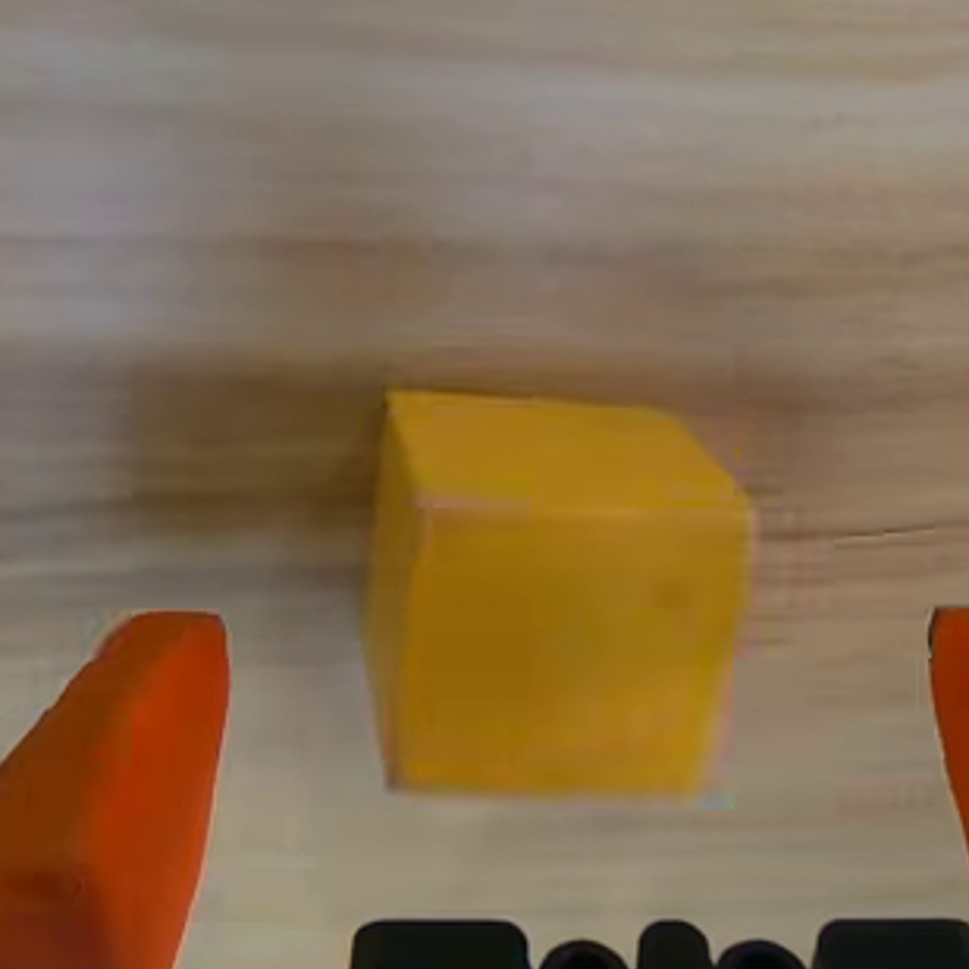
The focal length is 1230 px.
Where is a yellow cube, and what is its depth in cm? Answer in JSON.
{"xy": [556, 591], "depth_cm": 13.6}
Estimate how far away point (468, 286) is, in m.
0.164
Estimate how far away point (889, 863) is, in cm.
22.3
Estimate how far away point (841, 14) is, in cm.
15.7
